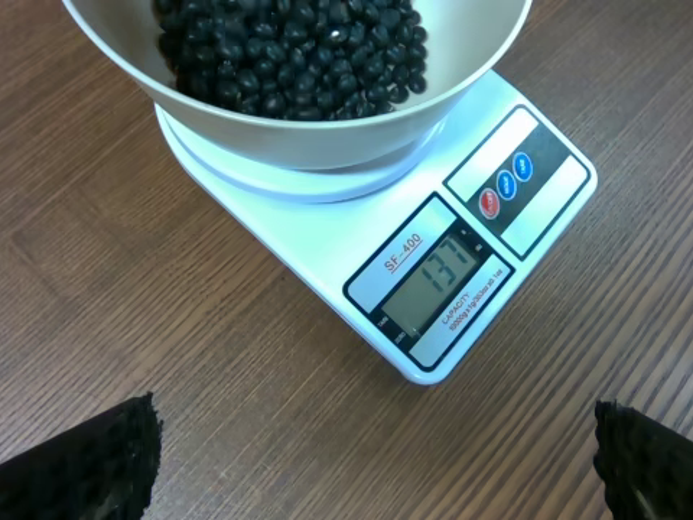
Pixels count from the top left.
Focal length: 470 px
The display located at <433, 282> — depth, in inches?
Its depth is about 8.6in.
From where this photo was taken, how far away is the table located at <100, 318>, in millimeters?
Somewhere near 227mm.
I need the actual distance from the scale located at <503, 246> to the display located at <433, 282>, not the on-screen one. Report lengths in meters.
They're about 0.041m apart.
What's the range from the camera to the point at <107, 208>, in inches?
About 9.5in.
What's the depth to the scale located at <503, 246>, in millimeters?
Close to 226mm.
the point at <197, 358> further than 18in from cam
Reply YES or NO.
NO
